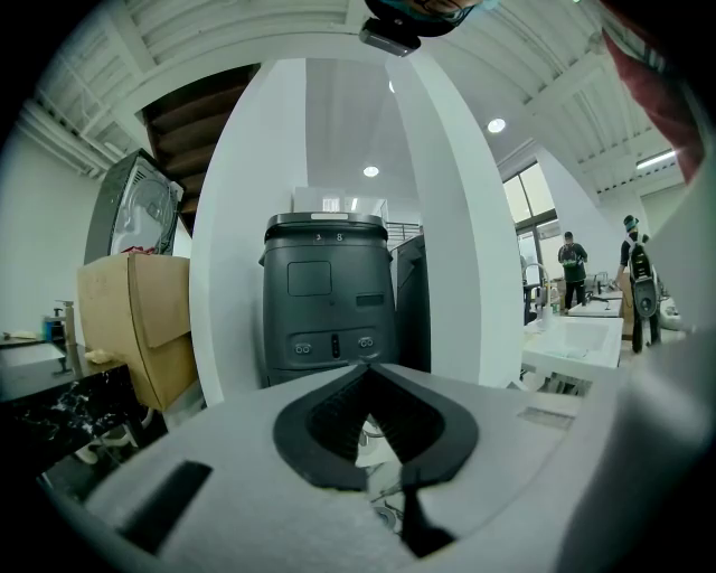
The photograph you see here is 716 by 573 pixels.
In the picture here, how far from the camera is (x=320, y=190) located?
1635 mm

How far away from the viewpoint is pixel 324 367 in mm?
564

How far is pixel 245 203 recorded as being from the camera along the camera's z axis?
65.9 cm

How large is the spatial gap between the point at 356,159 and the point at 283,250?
5.458 m

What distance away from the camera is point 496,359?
363 mm

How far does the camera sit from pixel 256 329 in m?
0.760

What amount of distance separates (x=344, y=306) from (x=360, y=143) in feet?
17.683

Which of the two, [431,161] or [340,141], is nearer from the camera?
[431,161]

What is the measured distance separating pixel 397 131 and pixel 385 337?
17.899ft

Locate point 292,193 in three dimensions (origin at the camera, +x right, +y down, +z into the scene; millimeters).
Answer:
(-741, -973, 1604)

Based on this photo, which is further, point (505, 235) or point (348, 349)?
point (348, 349)

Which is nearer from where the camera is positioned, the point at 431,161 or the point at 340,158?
the point at 431,161

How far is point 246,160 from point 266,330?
78.7cm

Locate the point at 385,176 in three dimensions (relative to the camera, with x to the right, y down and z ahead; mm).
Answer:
(792, -3686, 5178)

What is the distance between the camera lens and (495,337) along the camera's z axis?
365mm

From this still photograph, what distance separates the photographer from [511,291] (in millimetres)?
385

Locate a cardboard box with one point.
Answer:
(130, 325)

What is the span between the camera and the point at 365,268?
638mm
